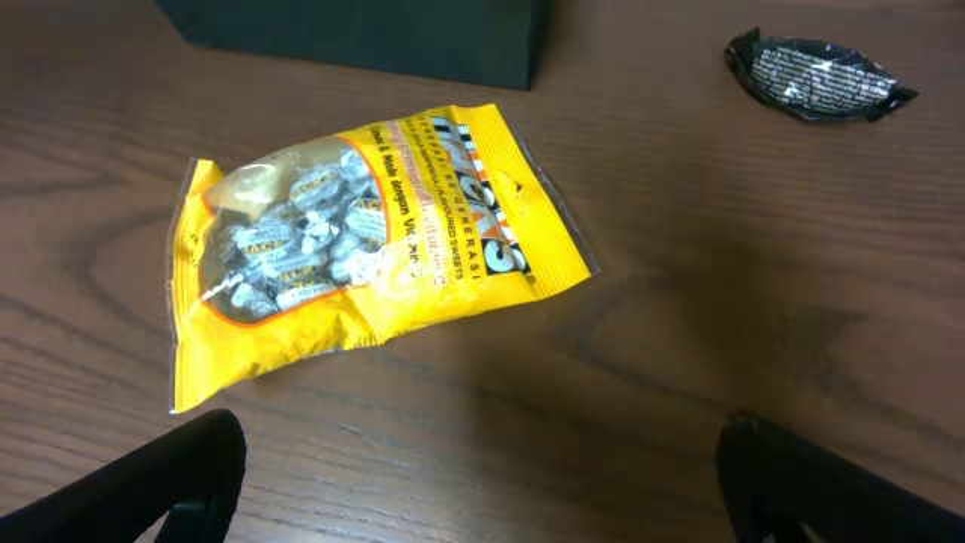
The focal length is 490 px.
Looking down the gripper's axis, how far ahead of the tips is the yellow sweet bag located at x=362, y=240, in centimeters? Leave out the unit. 10.5
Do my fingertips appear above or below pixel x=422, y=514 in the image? above
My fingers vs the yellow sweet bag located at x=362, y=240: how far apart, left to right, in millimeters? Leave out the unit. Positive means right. -45
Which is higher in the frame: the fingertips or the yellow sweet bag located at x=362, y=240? the yellow sweet bag located at x=362, y=240
